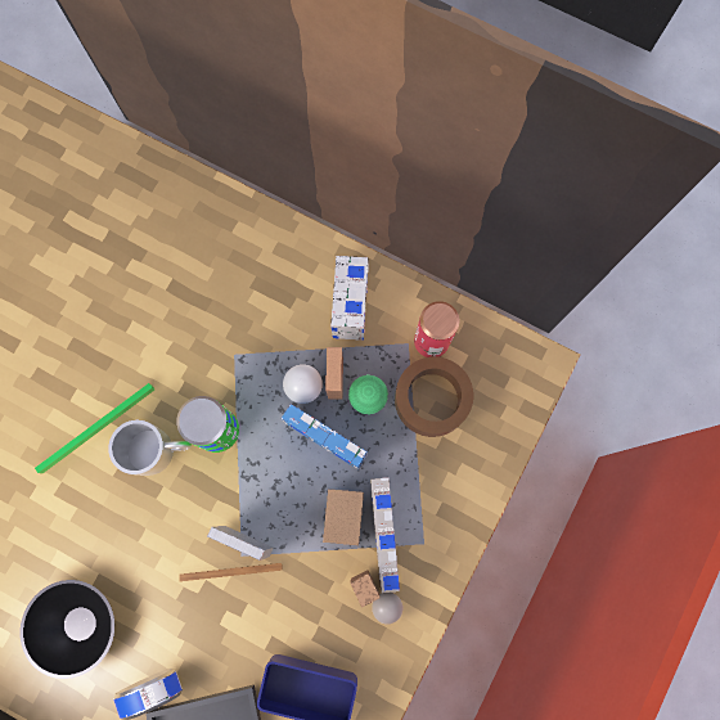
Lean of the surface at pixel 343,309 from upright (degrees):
90 deg
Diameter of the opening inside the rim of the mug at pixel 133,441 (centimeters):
6.5 centimetres
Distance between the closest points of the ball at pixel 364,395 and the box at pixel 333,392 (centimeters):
1.0 centimetres
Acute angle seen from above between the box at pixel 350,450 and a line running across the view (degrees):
32 deg
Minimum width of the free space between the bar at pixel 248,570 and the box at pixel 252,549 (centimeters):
1.0 centimetres
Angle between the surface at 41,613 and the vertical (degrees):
36 deg
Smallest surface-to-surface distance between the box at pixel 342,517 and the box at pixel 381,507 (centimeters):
1.1 centimetres
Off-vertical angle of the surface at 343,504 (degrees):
90 deg
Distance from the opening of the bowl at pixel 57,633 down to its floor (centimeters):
5.0 centimetres
